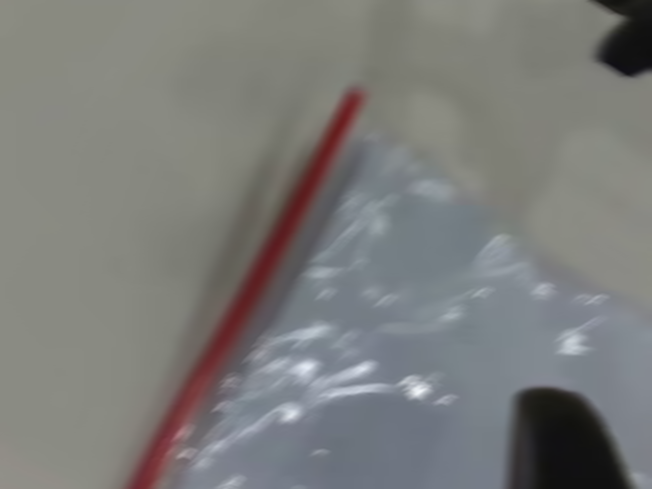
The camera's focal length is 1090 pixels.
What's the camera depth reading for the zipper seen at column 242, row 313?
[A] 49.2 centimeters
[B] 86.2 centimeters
A
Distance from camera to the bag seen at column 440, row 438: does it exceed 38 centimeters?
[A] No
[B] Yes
B
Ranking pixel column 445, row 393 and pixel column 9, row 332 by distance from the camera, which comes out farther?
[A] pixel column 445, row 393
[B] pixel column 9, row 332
A
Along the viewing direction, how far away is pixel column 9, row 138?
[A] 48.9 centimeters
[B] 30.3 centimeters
A
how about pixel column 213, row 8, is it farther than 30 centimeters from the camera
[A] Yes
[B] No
A
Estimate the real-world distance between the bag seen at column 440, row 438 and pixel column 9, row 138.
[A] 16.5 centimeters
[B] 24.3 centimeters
B
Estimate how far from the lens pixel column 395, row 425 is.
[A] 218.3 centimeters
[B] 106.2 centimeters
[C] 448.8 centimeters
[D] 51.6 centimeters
D
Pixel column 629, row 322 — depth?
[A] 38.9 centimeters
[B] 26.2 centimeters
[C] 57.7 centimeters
C
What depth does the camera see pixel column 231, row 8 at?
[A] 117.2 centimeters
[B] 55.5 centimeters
B
